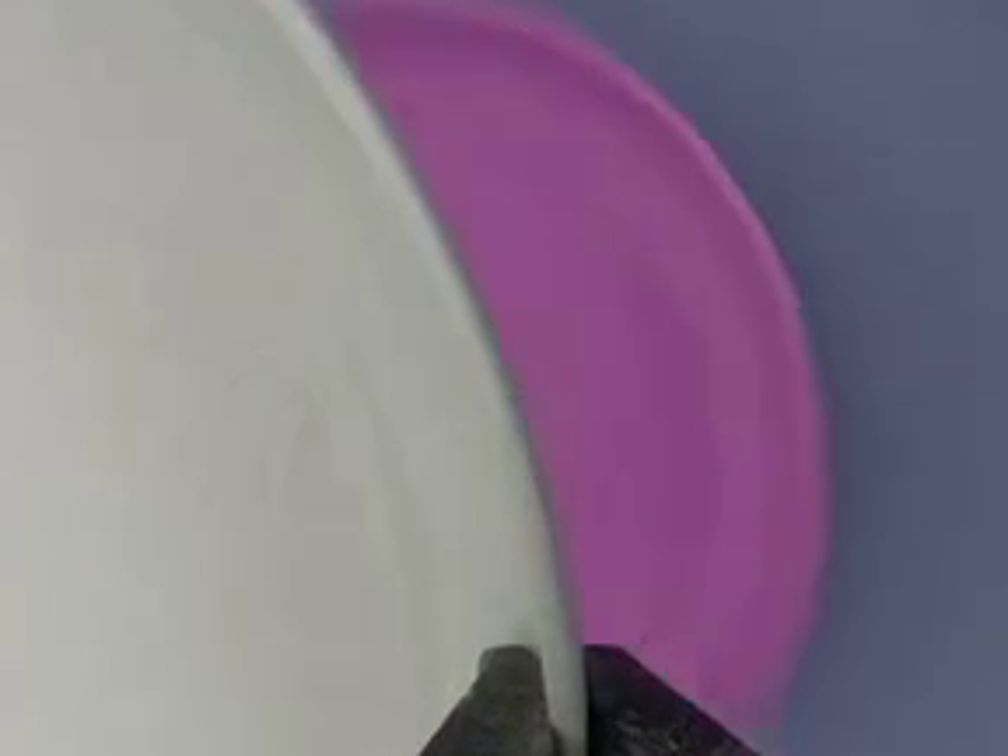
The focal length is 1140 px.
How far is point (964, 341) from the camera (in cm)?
23.1
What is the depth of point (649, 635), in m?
0.257
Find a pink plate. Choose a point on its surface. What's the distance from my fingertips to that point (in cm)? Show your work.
Where the fingertips would meet: pixel (587, 701), depth ≈ 11.0 cm
Pink plate: pixel (624, 264), depth ≈ 24.8 cm
Ahead = object depth − fingertip depth = 24.8 − 11.0 = 13.8 cm
Right of the fingertips ≈ 2.1 cm
Down from the fingertips ≈ -7.1 cm
Distance = √(ahead² + right² + down²) = √(13.8² + 2.1² + (-7.1)²) = 15.7 cm
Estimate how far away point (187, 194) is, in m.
0.120
